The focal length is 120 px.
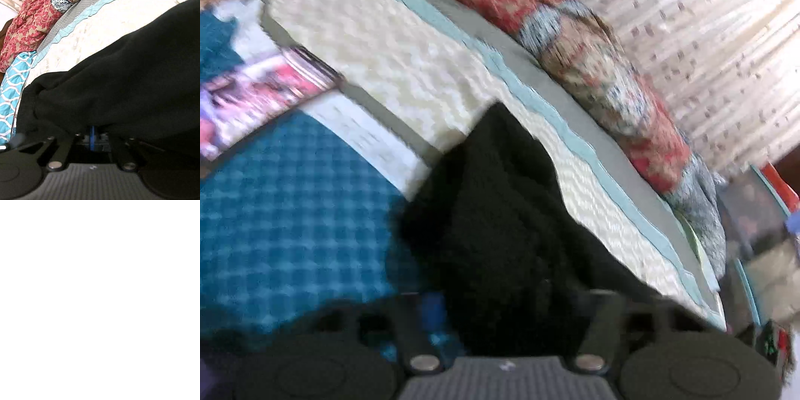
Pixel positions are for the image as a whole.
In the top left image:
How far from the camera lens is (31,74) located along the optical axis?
549 mm

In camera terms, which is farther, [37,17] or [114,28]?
[37,17]

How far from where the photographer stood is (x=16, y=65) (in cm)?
62.7

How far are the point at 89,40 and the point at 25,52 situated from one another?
653 millimetres

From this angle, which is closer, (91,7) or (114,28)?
(114,28)

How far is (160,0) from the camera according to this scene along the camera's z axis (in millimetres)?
142

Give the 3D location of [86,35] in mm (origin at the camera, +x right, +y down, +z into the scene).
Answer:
(-30, -149, 262)

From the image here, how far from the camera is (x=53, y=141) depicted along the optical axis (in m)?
0.082

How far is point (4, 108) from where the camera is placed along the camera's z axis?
1.729 ft

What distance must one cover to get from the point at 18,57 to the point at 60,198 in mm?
851

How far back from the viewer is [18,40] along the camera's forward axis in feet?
2.161

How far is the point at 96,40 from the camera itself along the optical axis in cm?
22.1

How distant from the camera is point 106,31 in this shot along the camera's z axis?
0.210m

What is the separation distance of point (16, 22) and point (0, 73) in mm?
439

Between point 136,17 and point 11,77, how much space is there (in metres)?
0.714

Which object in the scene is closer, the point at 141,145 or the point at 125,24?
the point at 141,145

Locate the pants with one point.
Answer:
(145, 78)

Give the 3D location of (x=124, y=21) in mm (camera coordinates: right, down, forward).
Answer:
(44, -136, 187)
